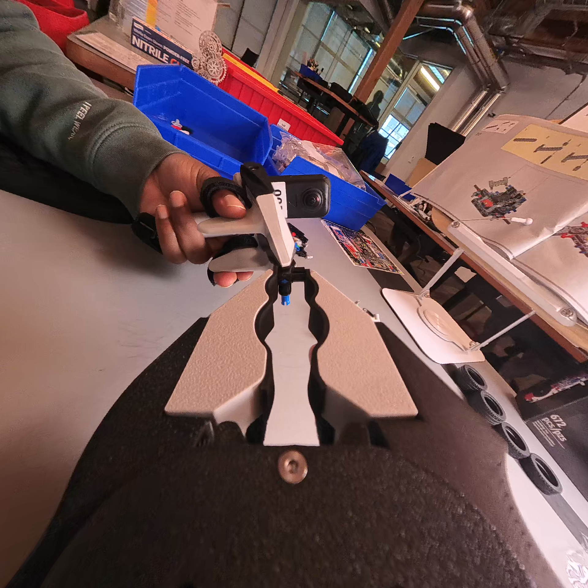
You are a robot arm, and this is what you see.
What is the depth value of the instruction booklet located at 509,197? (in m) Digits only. 0.397
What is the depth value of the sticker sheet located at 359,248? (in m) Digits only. 0.603
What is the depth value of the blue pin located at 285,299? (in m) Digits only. 0.152
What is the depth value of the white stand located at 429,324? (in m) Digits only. 0.468
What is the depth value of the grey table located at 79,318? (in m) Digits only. 0.179
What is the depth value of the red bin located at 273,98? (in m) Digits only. 0.692
